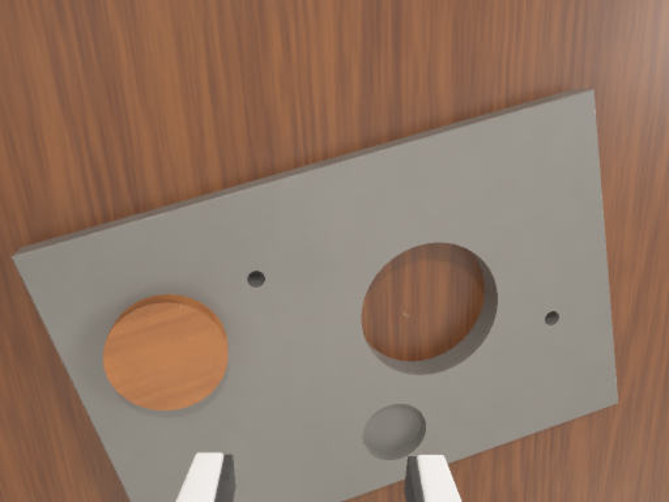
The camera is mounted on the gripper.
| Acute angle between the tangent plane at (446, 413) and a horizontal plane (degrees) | 0 |
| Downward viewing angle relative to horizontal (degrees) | 69 |
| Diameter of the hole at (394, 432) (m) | 0.02 |
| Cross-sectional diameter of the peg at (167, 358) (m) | 0.03 |
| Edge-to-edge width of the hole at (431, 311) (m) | 0.05 |
